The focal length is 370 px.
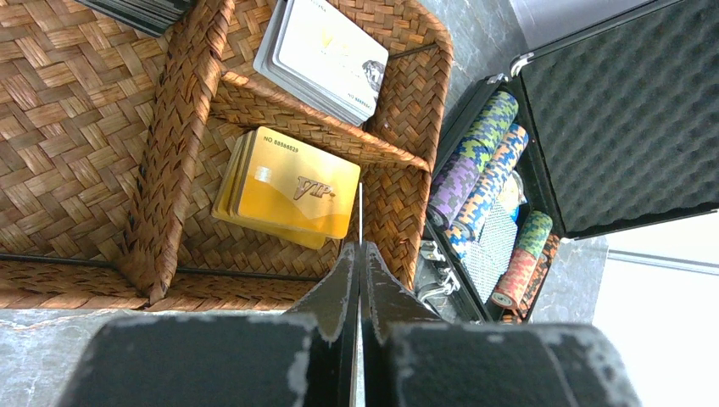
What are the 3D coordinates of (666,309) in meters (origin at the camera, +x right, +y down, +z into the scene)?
(0.677, 0.235, 0.817)

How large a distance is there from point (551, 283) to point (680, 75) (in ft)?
1.26

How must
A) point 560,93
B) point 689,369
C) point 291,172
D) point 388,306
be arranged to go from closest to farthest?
1. point 388,306
2. point 291,172
3. point 560,93
4. point 689,369

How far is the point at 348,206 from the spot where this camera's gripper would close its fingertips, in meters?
0.12

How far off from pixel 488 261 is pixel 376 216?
0.20 meters

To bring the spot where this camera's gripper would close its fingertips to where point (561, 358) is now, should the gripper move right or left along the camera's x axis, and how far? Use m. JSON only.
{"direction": "right", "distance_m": 0.019}

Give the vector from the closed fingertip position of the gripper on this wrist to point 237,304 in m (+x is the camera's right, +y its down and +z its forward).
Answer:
(-0.053, 0.025, 0.009)

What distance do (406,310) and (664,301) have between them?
1023 millimetres

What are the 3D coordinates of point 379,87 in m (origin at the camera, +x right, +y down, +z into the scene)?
(0.010, -0.089, 0.279)

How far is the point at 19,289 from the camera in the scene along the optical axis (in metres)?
0.12

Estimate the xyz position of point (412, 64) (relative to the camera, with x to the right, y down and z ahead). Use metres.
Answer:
(0.035, -0.106, 0.274)

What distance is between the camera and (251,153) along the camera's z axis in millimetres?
213

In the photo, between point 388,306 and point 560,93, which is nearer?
point 388,306

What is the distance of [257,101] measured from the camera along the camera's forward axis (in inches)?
6.78

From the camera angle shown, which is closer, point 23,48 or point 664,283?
point 23,48

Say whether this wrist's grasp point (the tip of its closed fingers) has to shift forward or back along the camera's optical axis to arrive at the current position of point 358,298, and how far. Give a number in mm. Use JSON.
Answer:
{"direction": "back", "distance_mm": 57}

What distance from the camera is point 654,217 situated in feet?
1.65

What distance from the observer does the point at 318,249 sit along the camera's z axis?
28.1cm

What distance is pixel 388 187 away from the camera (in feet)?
0.88

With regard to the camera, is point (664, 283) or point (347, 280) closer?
point (347, 280)

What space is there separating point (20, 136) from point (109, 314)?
94mm

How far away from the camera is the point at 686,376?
745 mm

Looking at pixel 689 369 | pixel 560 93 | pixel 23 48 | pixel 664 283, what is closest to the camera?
pixel 23 48

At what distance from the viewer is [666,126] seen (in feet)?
1.39

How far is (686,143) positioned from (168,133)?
0.54m

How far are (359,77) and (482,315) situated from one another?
286 millimetres

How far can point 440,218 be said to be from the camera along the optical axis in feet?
1.06
